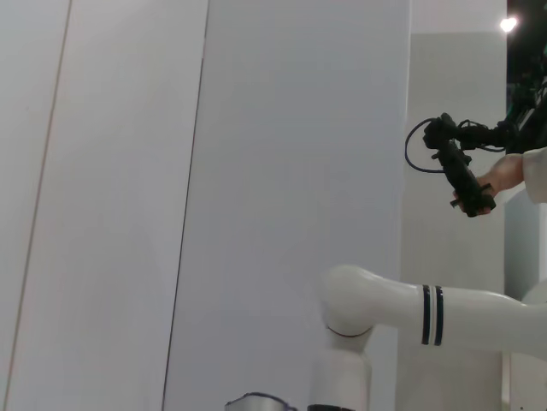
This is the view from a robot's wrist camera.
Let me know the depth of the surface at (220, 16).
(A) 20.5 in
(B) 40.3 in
B

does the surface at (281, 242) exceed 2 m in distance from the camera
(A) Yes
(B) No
B

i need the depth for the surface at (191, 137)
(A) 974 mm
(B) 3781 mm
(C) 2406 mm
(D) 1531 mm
A

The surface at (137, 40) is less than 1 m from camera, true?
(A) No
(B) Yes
B

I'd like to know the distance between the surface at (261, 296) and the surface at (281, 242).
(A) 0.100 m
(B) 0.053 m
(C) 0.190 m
A

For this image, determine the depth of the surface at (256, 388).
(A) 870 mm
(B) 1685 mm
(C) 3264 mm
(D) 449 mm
A

